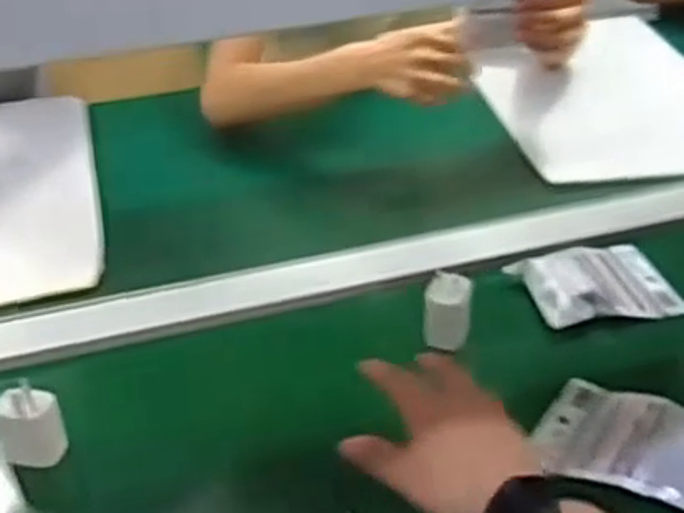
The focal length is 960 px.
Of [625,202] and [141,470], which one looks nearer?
[141,470]

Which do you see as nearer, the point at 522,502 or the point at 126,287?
the point at 522,502

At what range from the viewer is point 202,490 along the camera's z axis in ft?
2.798

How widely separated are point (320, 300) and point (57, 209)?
273mm

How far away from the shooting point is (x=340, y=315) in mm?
878

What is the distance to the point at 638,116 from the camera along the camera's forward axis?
1066mm

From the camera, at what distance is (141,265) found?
861mm

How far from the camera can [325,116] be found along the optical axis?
3.456 feet

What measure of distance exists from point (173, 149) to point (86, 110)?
0.418 feet

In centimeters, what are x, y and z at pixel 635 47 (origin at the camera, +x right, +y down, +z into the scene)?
(36.8, -26.3, 119.5)

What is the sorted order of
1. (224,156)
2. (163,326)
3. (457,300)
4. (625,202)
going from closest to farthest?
(457,300)
(163,326)
(625,202)
(224,156)

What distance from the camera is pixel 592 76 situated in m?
1.145

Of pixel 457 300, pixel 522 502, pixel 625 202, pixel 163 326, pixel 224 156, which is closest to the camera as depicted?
pixel 522 502

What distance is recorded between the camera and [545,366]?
799 millimetres

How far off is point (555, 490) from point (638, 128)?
658 millimetres

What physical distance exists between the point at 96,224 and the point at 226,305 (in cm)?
16.1

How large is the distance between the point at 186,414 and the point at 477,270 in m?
0.284

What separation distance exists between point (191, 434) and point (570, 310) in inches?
13.44

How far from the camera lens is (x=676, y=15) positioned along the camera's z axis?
144.4 centimetres

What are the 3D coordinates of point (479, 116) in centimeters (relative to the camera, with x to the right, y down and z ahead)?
(14.7, -15.0, 102.6)

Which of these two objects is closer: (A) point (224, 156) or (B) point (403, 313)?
(B) point (403, 313)

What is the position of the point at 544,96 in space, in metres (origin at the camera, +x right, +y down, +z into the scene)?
(0.236, -0.187, 1.115)

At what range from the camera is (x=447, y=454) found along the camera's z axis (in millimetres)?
523
